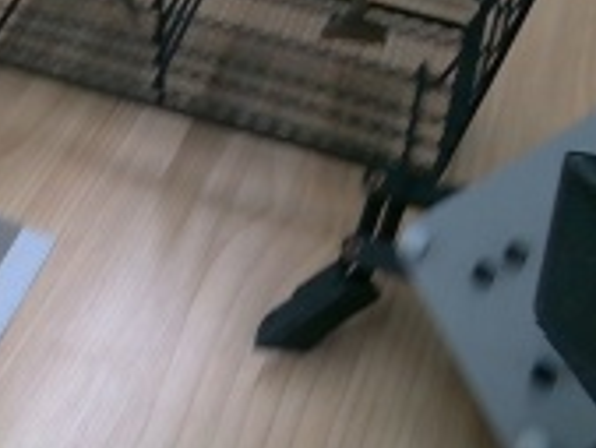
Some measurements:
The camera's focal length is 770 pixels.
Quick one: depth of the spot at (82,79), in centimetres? 31.4 cm from the camera.
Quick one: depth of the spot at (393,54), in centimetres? 33.9 cm from the camera.
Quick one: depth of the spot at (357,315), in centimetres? 28.3 cm from the camera.
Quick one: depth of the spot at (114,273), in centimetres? 27.8 cm from the camera.
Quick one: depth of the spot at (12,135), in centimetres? 30.2 cm from the camera.
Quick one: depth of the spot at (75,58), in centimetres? 32.1 cm from the camera.
